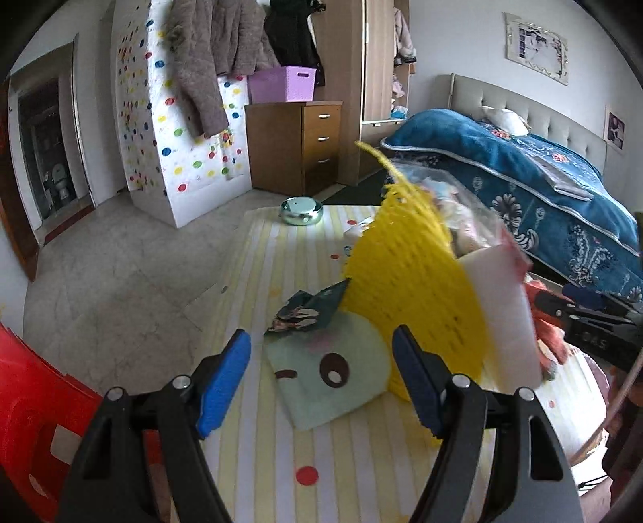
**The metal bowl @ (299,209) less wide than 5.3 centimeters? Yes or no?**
No.

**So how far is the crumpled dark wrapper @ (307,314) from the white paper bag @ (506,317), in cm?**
About 14.1 centimeters.

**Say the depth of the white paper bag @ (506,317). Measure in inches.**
About 4.4 inches.

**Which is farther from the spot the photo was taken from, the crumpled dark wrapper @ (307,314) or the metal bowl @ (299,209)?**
The metal bowl.

